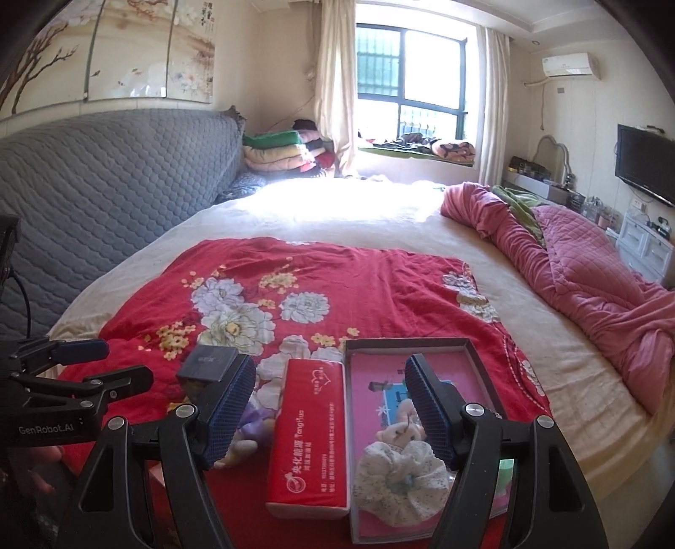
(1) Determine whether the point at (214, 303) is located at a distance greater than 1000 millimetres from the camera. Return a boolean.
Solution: False
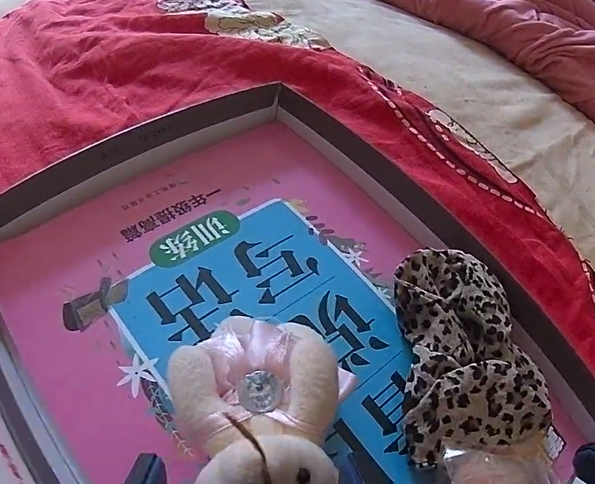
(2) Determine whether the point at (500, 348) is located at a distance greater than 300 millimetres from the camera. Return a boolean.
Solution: False
